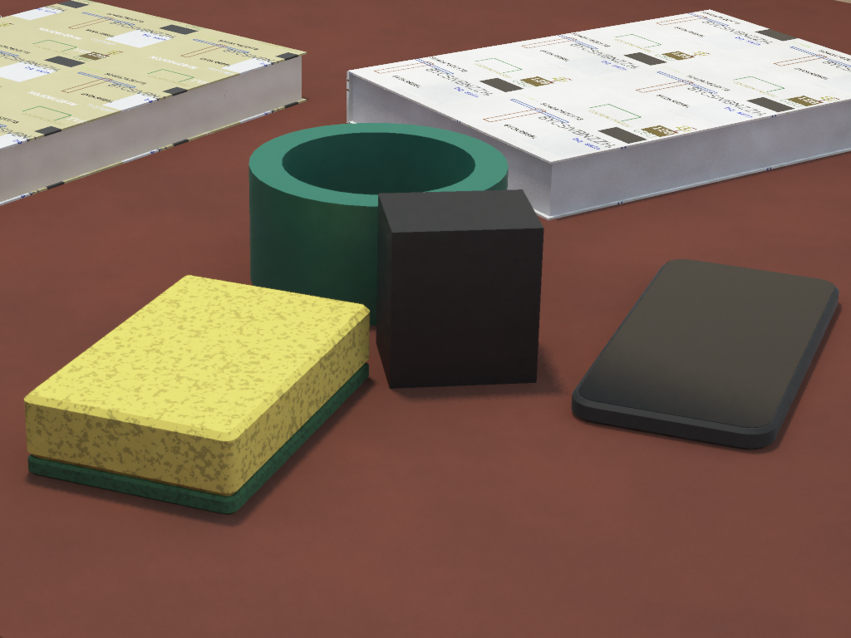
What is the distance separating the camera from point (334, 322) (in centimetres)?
69.2

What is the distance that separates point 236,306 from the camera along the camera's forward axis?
0.703m

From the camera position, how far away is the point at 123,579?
586 mm

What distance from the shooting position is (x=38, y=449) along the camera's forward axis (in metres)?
0.639

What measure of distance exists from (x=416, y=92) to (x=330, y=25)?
22.6 cm

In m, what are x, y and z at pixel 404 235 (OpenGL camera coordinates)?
(-0.007, 0.029, -0.688)

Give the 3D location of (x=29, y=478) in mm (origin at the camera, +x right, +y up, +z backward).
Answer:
(-126, -51, -642)

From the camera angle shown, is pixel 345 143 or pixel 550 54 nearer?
pixel 345 143

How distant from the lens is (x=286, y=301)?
0.708 meters

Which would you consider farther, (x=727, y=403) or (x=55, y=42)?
(x=55, y=42)

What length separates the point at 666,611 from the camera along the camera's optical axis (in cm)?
57.6

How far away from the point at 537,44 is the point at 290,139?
256 mm

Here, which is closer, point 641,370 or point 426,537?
point 426,537

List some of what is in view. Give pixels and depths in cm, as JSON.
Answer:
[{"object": "phone", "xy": [709, 355], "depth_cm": 72.3}, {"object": "book", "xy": [626, 106], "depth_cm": 93.6}]

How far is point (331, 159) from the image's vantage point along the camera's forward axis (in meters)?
0.822

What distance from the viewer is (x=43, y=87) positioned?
947 mm

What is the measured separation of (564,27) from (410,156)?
367 millimetres

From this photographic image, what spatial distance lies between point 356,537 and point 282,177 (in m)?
0.201
